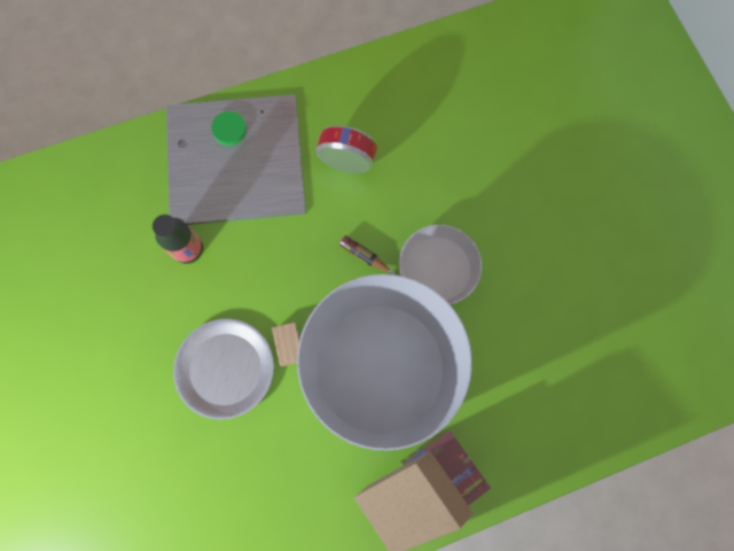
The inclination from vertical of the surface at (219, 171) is 90°.
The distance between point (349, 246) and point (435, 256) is 12.6 centimetres.
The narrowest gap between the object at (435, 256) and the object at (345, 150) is 11.5 centimetres.
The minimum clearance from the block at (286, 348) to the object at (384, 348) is 1.4 centimetres.
